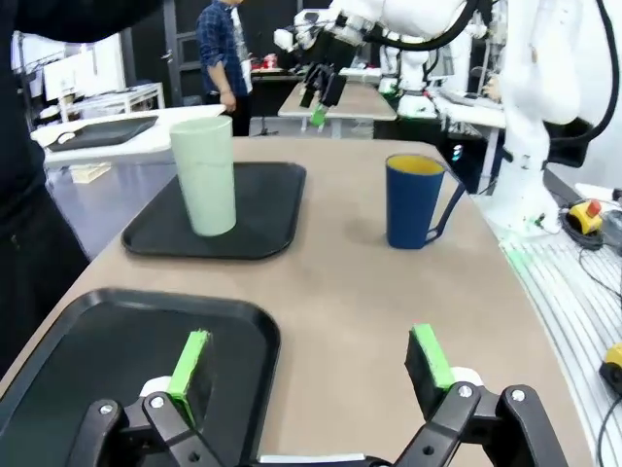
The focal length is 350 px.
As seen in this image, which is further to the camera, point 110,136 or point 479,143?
point 479,143

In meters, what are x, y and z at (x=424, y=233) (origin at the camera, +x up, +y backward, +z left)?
(0.010, -0.462, -0.155)

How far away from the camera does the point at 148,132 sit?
1085 mm

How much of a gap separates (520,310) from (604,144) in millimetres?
2857

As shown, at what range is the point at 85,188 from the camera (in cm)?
295.3

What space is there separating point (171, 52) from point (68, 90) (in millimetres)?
1789

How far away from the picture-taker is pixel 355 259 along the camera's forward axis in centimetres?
46.1

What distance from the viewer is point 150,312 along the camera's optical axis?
0.37 meters

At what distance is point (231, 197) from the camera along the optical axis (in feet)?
1.64

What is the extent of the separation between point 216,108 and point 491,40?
407.7 cm

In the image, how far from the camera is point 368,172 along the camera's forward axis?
28.32 inches

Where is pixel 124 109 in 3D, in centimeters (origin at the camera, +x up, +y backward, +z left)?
(148.3, -342.3, 210.3)

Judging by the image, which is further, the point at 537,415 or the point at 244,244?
the point at 244,244

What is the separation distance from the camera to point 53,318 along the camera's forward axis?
344 mm

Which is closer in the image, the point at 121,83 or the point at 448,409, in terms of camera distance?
the point at 448,409

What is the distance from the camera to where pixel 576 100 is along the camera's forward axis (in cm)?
53.4

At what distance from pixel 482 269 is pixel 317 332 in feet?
0.81

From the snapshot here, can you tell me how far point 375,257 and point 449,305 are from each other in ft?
0.40

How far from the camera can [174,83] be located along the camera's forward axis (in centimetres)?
468.2

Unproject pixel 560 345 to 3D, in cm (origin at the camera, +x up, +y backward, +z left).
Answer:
(-18.1, -47.7, -42.9)

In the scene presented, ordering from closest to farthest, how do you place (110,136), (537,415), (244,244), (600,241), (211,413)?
(537,415) < (211,413) < (244,244) < (600,241) < (110,136)

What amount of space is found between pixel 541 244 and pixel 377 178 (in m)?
0.45

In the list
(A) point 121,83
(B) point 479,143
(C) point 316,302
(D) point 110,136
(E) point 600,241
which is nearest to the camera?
(C) point 316,302
